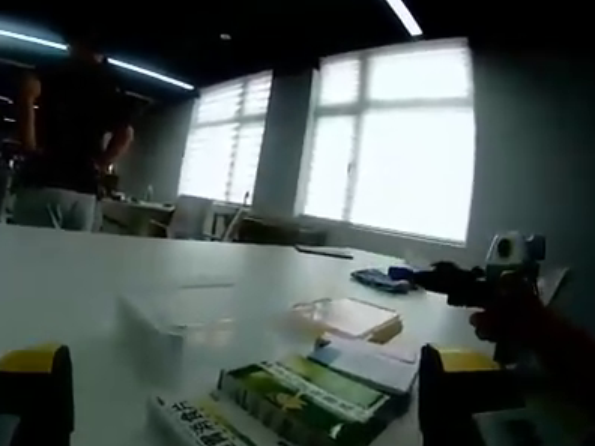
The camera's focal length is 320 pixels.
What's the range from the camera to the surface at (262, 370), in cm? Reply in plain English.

From the viewpoint of this photo, the surface at (262, 370) is 26.0 centimeters away.

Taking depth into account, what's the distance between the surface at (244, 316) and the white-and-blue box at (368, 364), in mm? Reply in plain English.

The Euclidean distance from the surface at (244, 316) to the white-and-blue box at (368, 364) measures 263 millimeters.

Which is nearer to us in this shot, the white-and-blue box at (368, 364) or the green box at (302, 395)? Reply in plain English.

Of the two, the white-and-blue box at (368, 364) and the green box at (302, 395), the one nearest the camera is the green box.

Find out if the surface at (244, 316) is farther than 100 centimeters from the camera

No.

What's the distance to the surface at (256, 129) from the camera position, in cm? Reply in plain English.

Looking through the camera, the surface at (256, 129) is about 356.0 centimeters away.

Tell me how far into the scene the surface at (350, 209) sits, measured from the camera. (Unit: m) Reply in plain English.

The surface at (350, 209) sits 2.780 meters from the camera.

